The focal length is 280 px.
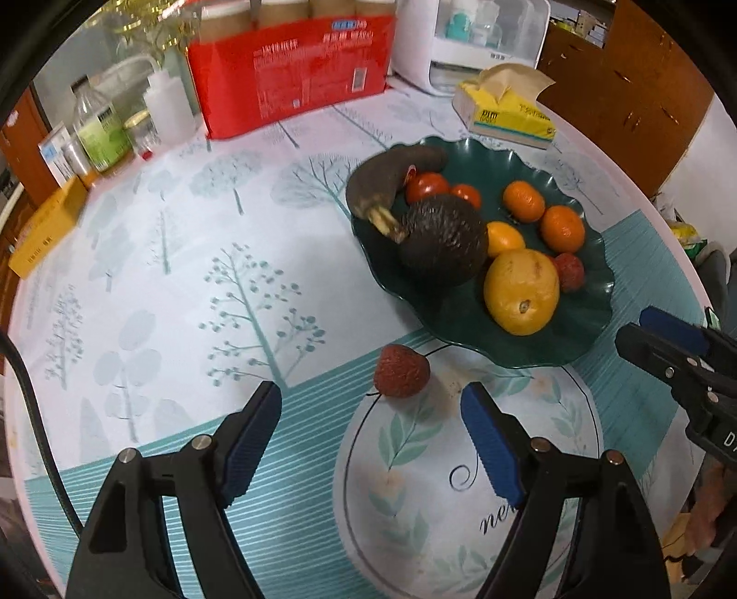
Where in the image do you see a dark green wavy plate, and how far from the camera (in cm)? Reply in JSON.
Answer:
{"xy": [585, 322], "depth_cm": 17.3}

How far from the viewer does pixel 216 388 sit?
16.1cm

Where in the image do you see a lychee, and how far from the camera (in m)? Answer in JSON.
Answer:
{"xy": [569, 272], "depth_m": 0.179}

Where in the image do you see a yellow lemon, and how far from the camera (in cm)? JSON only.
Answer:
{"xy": [520, 290], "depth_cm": 14.7}

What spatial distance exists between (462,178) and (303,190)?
15.4 centimetres

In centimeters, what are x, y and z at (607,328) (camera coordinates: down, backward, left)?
(1.5, -19.0, -22.1)

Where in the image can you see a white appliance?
[474,36]

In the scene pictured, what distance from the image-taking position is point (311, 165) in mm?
258

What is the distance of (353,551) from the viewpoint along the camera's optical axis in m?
0.12

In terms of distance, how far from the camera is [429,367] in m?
0.16

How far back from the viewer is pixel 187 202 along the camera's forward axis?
235 mm

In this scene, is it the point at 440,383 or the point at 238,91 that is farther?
the point at 238,91

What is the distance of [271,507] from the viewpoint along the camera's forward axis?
0.13 metres

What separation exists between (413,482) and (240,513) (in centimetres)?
10.8

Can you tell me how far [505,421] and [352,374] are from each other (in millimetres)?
104

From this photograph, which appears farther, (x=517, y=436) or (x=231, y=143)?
(x=231, y=143)

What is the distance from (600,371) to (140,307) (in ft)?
1.28

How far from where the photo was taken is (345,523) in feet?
0.43

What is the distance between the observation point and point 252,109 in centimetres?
26.3

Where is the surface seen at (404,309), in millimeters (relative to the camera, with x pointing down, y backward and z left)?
(-2, -191, -25)

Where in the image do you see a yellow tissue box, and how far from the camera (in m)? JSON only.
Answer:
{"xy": [506, 115], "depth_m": 0.274}

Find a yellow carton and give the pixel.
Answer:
(46, 230)

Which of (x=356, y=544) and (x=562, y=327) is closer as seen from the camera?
(x=356, y=544)
